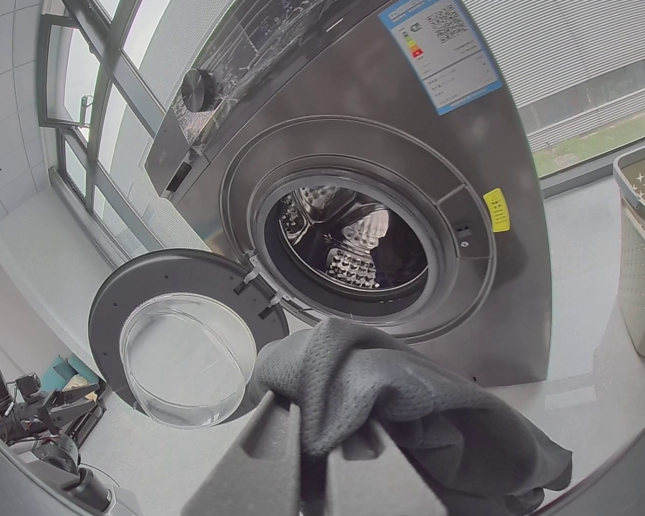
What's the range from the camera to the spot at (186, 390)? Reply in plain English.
The spot at (186, 390) sits about 18.1 inches away.
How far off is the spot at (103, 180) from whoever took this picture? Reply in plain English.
Around 77.5 inches.
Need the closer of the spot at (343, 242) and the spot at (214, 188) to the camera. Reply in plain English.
The spot at (214, 188).
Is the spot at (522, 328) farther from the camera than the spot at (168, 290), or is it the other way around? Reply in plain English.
The spot at (168, 290).
